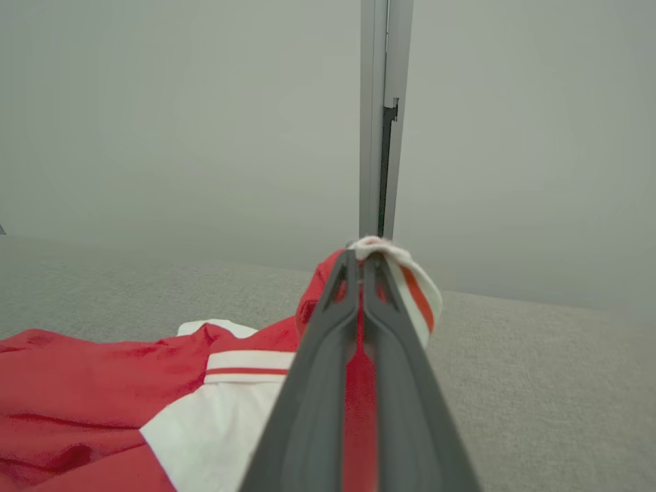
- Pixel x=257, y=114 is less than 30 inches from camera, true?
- Yes.
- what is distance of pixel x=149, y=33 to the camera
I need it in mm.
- Along the camera's viewing axis, pixel x=149, y=33 is 548 millimeters out.
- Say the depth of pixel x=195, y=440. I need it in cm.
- Relative to the camera, pixel x=195, y=440 sits at a depth of 17.4 centimeters.
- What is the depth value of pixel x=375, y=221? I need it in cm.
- Along the camera's viewing axis, pixel x=375, y=221 is 62.0 centimeters out.
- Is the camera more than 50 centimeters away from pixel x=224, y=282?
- No.
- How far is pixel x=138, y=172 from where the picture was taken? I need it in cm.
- The range from the camera to pixel x=138, y=172 is 70.2 centimeters.
